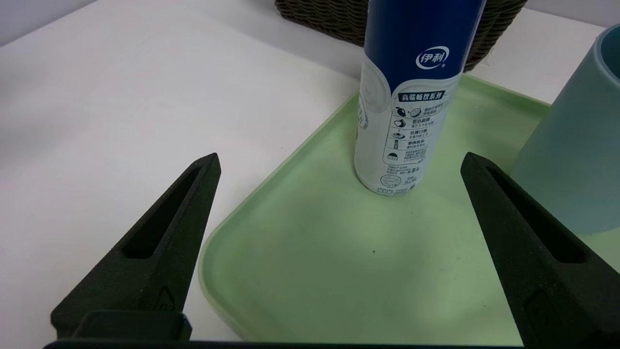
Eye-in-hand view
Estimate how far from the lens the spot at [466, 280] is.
18.8 centimeters.

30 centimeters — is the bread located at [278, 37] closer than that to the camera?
Can't see any bread.

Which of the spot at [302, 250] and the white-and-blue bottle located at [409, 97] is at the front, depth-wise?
The white-and-blue bottle located at [409, 97].

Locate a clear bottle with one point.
Not in the image.

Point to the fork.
No fork visible.

